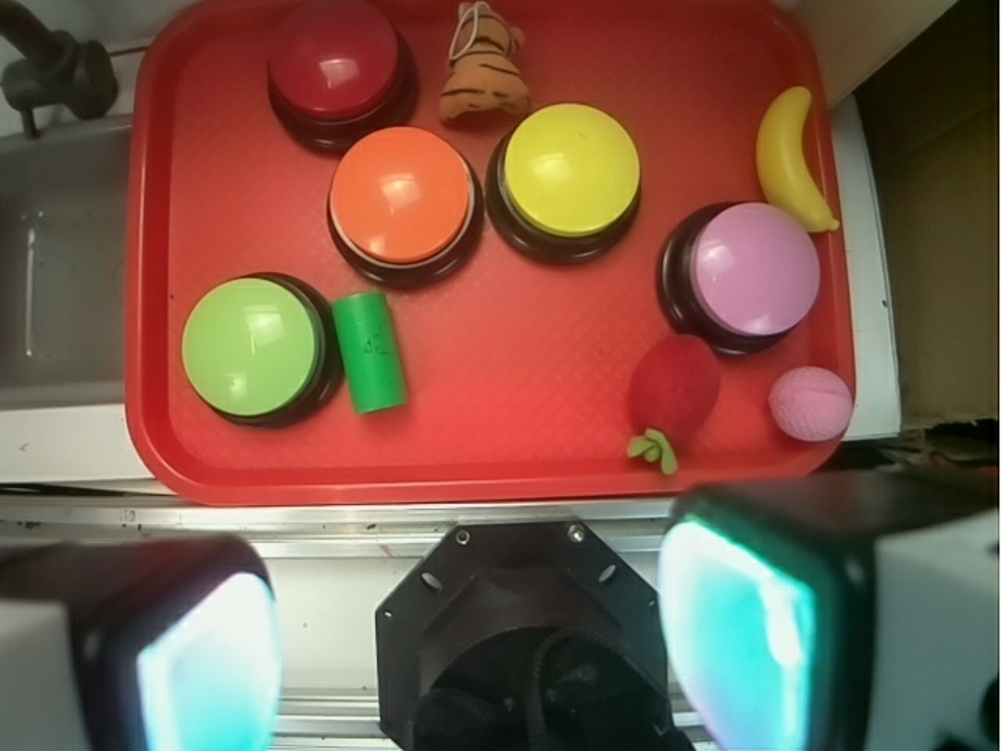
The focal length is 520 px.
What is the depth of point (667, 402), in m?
0.263
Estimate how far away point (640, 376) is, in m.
0.272
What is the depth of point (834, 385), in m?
0.263
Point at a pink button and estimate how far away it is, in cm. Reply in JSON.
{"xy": [756, 266], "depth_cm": 26.3}
